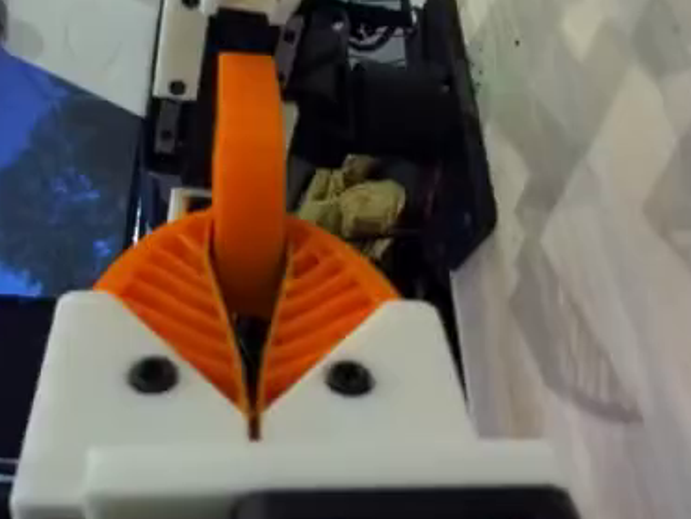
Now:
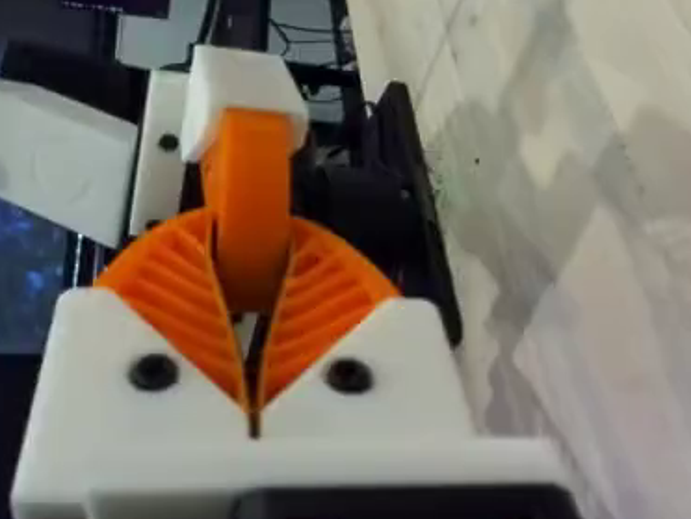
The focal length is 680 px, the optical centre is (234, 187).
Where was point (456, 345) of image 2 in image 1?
[488, 234]
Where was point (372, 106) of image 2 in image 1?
[417, 10]
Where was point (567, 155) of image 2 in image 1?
[606, 17]
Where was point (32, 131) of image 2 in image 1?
out of view
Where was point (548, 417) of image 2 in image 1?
[575, 290]
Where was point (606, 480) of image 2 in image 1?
[629, 341]
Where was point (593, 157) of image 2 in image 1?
[632, 13]
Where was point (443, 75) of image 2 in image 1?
out of view
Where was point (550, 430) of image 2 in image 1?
[576, 302]
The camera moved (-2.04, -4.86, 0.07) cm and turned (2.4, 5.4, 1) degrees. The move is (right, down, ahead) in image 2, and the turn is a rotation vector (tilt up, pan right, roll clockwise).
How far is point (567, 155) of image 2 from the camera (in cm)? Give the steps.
Match in image 1: (606, 17)
Lens distortion: small
Without the rotation = (606, 17) rotated by (-2.4, -5.4, -1) degrees = (521, 48)
Disparity in y = 48 - 155 = -107 px
Pixels from centre = 48 - 187 = -139 px
Depth = (focal length * move down - pixels from centre * move ahead) / disparity = (680 * (-4.86) - (-139) * 0.07) / (-107) = (-3304.8 - (-9.73)) / (-107) = -3295.07 / (-107) = 30.8 cm
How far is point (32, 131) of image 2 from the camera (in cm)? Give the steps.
Match in image 1: out of view, so can't triangulate
Estimated depth ~ 30.7 cm
